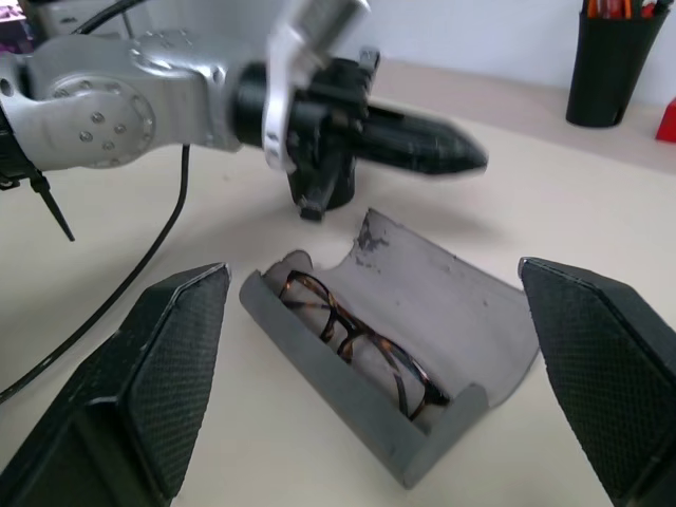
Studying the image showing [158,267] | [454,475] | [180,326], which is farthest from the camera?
[158,267]

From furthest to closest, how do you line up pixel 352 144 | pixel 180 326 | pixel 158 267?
pixel 158 267 > pixel 352 144 > pixel 180 326

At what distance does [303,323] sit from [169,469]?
172mm

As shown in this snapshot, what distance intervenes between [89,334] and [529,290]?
28.4cm

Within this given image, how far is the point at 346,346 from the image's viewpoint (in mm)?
232

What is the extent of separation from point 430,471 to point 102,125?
24.1 centimetres

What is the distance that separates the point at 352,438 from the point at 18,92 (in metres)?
0.241

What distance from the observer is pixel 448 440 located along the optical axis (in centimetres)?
19.3

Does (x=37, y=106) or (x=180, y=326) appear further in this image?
(x=37, y=106)

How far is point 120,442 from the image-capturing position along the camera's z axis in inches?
2.29

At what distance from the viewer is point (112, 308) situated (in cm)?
29.8

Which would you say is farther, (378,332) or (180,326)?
(378,332)

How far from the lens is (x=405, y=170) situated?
0.249 meters

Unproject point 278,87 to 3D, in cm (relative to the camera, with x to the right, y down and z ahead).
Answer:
(-2.9, -8.4, 21.3)

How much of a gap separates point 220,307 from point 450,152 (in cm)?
18.4

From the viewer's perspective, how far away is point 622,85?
459mm

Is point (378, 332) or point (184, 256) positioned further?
point (184, 256)

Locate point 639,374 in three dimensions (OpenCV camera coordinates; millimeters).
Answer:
(45, 18, 62)

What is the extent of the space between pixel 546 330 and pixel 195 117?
21.8 cm

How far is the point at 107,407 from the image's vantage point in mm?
55

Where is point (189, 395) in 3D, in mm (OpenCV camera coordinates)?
(-26, 26, 75)

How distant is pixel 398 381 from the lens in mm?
215

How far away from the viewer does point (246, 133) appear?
24.7cm
